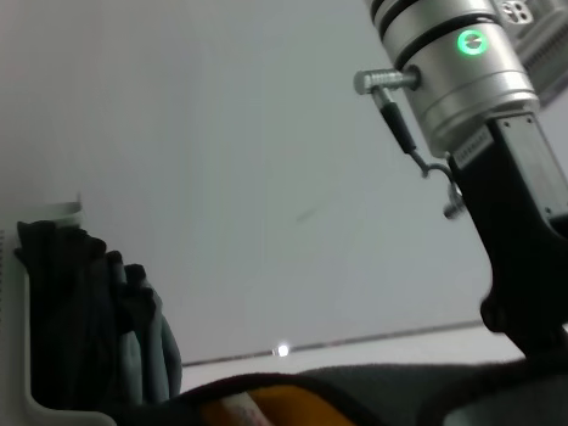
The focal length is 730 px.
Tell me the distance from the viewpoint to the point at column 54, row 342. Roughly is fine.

39 cm.

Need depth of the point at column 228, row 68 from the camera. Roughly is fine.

64 cm.

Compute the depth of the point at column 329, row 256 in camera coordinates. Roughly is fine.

75 cm.

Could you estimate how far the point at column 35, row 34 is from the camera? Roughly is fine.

59 cm.

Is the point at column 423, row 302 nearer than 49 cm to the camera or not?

No.

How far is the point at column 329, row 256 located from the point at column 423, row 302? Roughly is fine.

14 cm.

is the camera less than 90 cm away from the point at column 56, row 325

Yes.

